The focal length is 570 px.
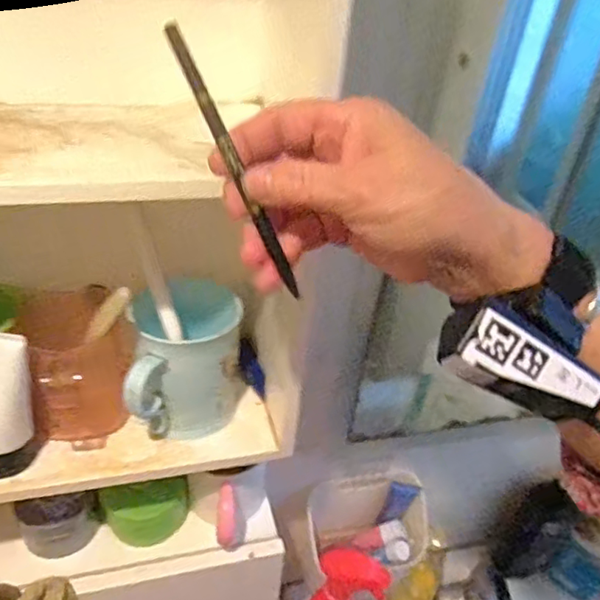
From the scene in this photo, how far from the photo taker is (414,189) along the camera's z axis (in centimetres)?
24.2

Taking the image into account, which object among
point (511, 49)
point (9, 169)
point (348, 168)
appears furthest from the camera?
point (511, 49)

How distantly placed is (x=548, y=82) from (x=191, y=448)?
50.16 inches

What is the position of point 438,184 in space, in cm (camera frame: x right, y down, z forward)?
(5.9, -4.9, 24.3)

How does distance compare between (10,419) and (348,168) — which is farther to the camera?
(10,419)

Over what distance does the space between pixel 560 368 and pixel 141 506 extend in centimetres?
42.9

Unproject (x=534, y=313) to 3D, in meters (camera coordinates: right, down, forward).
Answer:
(0.101, 0.006, 0.245)

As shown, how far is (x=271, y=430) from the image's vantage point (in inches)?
19.22

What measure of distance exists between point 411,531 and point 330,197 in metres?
0.67

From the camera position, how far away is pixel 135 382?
0.41 m

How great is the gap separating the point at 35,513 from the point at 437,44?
0.53 m

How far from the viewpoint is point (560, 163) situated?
1.34 meters

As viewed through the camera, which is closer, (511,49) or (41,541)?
(41,541)

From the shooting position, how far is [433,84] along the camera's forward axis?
0.45 metres

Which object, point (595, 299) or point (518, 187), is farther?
point (518, 187)

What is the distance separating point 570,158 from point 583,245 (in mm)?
201

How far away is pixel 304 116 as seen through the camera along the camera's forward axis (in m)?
0.26

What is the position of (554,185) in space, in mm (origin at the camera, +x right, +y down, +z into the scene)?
(611, -275, 1370)

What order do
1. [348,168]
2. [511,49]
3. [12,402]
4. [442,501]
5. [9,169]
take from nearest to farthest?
[348,168], [9,169], [12,402], [442,501], [511,49]

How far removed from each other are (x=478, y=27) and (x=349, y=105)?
57.01 inches

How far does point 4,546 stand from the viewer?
54.1 centimetres

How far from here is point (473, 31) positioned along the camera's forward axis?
1.50 m

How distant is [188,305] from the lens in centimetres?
50.1
